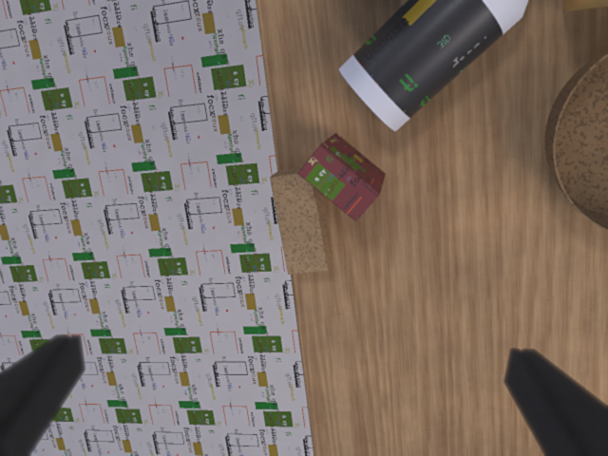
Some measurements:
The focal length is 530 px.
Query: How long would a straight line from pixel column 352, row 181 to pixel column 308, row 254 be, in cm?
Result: 10.1
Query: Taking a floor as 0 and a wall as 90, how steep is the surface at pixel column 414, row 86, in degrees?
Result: 31
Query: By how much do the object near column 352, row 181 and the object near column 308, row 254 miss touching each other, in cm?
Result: 0.5
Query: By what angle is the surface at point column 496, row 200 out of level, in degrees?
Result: 0
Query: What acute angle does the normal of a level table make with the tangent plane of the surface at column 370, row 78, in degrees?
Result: 73
